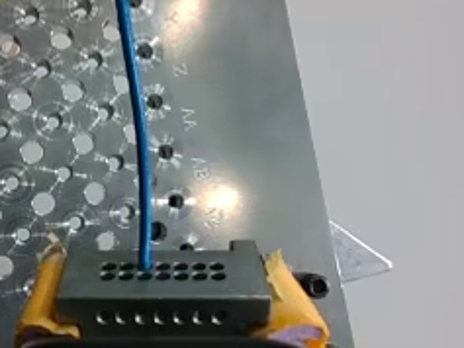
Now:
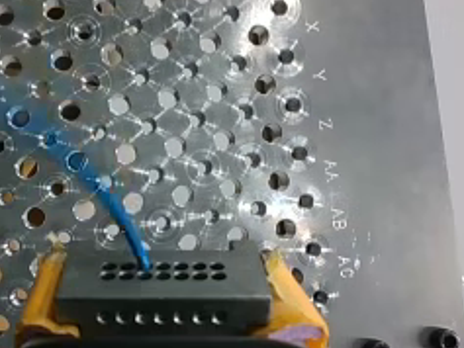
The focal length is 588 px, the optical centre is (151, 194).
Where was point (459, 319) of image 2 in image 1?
[329, 266]
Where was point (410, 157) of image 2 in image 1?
[269, 101]
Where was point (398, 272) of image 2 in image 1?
[264, 220]
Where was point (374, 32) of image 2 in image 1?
out of view
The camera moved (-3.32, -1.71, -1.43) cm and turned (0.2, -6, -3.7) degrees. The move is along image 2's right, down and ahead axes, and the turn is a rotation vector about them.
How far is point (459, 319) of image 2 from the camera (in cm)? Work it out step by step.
Match in image 1: (329, 266)
Lens distortion: small
Without the rotation = (329, 266) rotated by (-0.2, 6, 3.7) degrees = (393, 285)
Parallax in x = 393 - 459 = -66 px
Pixels from centre = 393 - 151 = 242 px
Depth = (focal length * move right - pixels from centre * move ahead) / parallax = (588 * (-3.32) - 242 * (-1.43)) / (-66) = (-1952.16 - (-346.06)) / (-66) = -1606.1 / (-66) = 24.3 cm
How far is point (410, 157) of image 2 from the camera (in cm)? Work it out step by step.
Match in image 1: (269, 101)
Lens distortion: small
Without the rotation = (269, 101) rotated by (-0.2, 6, 3.7) degrees = (340, 111)
Parallax in x = 340 - 410 = -70 px
Pixels from centre = 340 - 151 = 189 px
Depth = (focal length * move right - pixels from centre * move ahead) / parallax = (588 * (-3.32) - 189 * (-1.43)) / (-70) = (-1952.16 - (-270.27)) / (-70) = -1681.89 / (-70) = 24.0 cm
